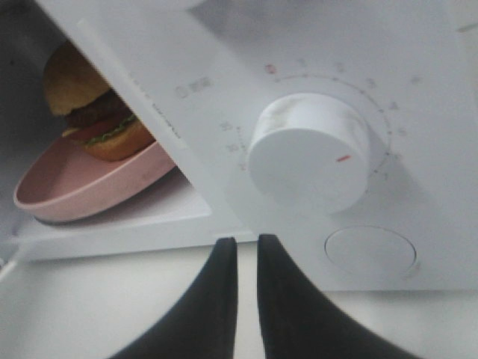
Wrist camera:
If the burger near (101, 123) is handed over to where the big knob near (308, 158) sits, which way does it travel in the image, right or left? Right
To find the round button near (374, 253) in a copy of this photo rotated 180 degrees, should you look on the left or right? Left
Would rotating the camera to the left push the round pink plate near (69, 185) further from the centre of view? No
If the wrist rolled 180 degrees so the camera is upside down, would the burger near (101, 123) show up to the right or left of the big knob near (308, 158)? Right
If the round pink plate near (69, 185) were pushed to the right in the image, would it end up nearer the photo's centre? Yes
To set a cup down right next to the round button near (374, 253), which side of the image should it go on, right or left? Right
